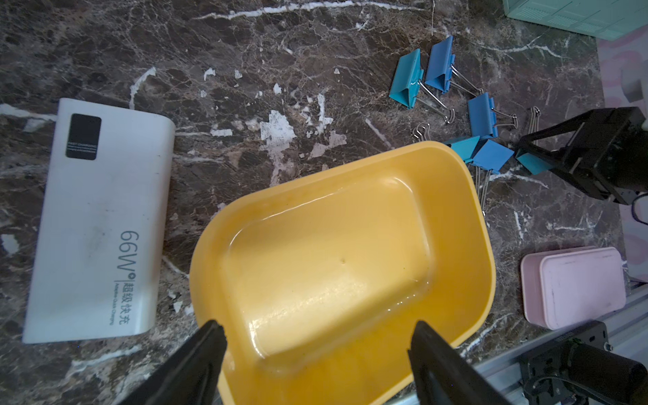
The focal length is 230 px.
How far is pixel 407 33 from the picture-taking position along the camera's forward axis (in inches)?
11.48

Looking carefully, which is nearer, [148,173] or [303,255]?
[148,173]

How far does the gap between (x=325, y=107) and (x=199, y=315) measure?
0.205 metres

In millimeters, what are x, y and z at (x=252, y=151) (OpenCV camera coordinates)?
(-67, -45, 213)

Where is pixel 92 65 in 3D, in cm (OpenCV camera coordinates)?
(-18.2, -10.1, 17.4)

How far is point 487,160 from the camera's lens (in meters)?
0.307

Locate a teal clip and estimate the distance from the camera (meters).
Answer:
(530,166), 0.328 meters

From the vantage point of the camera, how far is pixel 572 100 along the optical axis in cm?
41.4

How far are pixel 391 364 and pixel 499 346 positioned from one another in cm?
21.4

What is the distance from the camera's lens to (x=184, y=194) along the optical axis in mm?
190

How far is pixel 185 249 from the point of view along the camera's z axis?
187 mm

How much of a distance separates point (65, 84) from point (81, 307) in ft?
0.509

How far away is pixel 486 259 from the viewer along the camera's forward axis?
21.6cm

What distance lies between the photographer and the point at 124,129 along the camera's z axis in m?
0.157

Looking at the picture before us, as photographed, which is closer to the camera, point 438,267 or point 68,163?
point 68,163

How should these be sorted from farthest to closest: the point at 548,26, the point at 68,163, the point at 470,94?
1. the point at 548,26
2. the point at 470,94
3. the point at 68,163

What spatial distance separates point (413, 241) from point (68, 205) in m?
0.298

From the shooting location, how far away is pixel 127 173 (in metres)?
0.155
